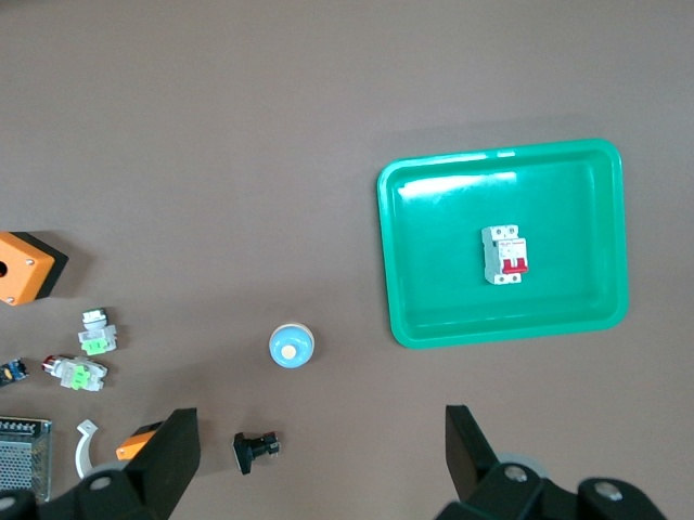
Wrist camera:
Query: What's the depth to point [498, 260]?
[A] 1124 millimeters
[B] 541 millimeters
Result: B
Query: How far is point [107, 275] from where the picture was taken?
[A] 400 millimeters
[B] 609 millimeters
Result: B
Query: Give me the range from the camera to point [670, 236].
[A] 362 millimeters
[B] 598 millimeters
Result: B
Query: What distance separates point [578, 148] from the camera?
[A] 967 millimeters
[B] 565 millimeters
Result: B
